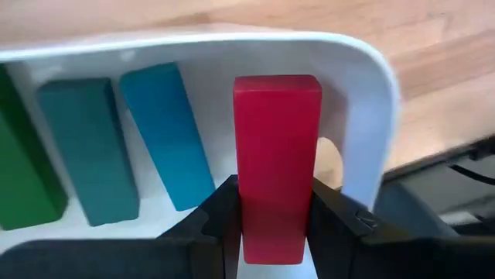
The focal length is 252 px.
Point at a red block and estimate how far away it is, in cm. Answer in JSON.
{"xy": [276, 162], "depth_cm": 7.9}
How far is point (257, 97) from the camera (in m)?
0.069
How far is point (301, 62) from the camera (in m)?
0.129
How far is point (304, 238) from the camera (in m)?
0.095
